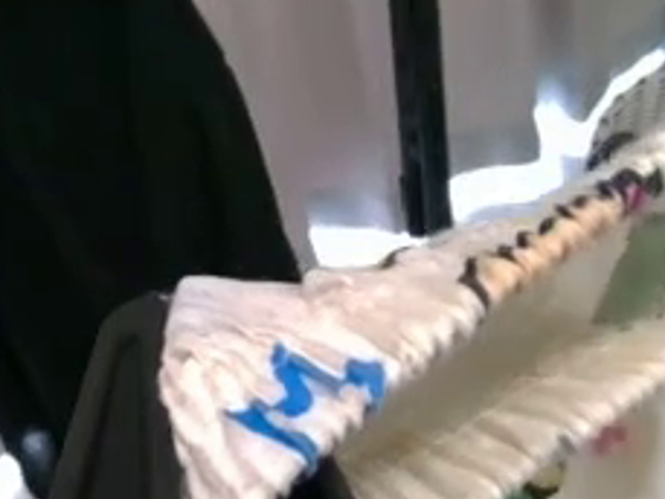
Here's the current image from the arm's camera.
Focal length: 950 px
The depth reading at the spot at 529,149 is 1.68 m.
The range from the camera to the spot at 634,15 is 1.66 m.
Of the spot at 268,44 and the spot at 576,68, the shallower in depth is the spot at 268,44.
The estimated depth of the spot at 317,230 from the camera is 1.53 m.
